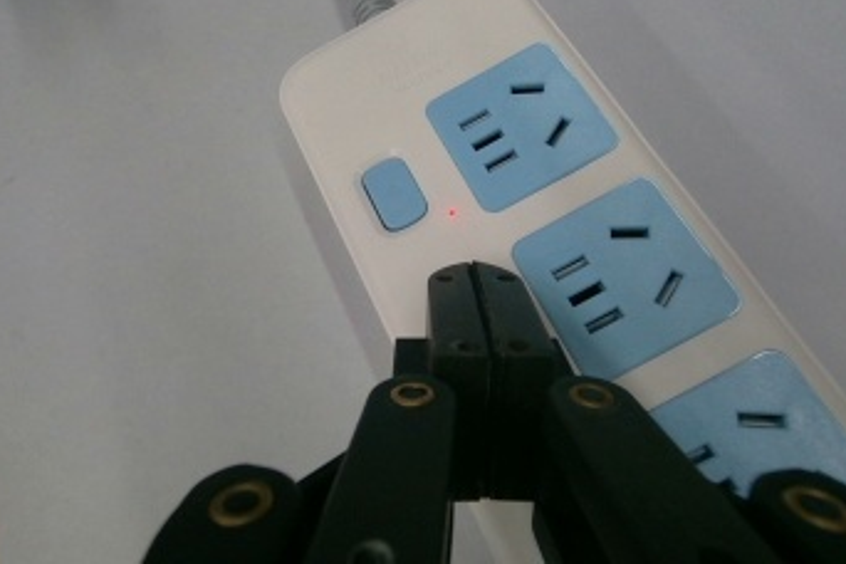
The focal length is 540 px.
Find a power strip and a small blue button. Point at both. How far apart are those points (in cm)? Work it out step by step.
Power strip: at (483, 162), depth ≈ 12.3 cm
Small blue button: at (392, 186), depth ≈ 12.6 cm
Offset in the image plane ≈ 2.2 cm
Depth offset = 12.6 − 12.3 = 0.3 cm
Distance = √(offset in the image plane² + depth offset²) = √(2.2² + 0.3²) = 2.2 cm
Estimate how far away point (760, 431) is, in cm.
9.6
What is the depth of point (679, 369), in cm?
10.2
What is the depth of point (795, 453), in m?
0.094
